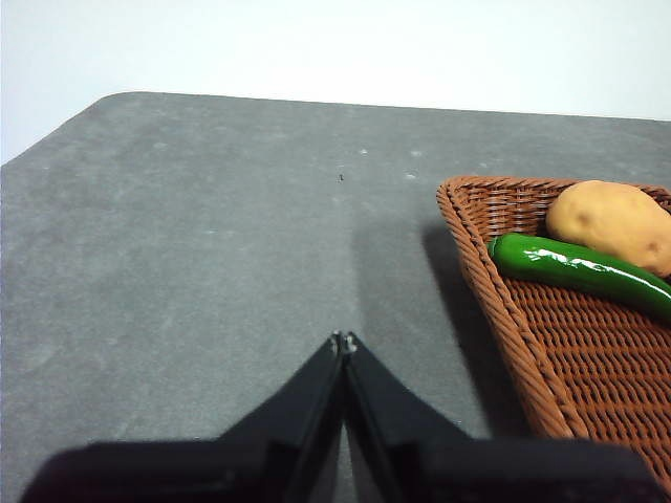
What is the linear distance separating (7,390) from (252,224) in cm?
21.1

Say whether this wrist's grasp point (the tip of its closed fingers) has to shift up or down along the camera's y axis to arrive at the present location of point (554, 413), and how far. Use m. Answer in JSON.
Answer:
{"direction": "down", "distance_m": 0.035}

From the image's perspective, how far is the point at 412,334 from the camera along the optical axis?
309 mm

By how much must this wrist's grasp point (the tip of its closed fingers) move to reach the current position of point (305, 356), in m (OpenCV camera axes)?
(-0.024, 0.034, 0.164)

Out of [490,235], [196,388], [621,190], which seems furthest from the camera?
[490,235]

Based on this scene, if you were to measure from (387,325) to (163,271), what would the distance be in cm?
16.7

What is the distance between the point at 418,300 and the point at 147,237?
22.1 cm

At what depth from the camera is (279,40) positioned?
681 mm

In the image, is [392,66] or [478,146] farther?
[392,66]

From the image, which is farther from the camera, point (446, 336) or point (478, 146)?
point (478, 146)

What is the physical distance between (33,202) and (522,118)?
0.64 m

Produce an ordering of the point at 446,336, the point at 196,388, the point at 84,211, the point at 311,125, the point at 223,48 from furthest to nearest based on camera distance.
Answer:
the point at 223,48 → the point at 311,125 → the point at 84,211 → the point at 446,336 → the point at 196,388

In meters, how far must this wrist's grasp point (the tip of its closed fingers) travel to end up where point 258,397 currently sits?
0.15

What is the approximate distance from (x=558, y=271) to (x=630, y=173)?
32.5 cm

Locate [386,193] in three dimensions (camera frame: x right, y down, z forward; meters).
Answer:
(0.043, -0.060, 0.481)

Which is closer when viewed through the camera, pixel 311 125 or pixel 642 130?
pixel 311 125

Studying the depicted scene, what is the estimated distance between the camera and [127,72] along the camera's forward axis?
0.69 meters

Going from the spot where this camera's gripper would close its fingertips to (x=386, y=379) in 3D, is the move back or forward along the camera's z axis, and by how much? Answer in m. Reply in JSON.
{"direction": "back", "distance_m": 0.022}

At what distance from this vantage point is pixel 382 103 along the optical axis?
73.7 cm

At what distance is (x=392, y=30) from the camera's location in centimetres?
68.3

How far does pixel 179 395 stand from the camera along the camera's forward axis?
0.843ft

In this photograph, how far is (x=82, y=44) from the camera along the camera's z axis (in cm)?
66.9

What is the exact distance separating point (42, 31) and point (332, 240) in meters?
0.56

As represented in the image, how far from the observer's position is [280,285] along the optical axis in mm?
343

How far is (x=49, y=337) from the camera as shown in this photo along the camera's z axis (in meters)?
0.29

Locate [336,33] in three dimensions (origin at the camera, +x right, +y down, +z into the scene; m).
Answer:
(-0.011, -0.312, 0.680)

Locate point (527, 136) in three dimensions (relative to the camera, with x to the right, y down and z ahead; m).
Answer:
(0.253, -0.159, 0.656)
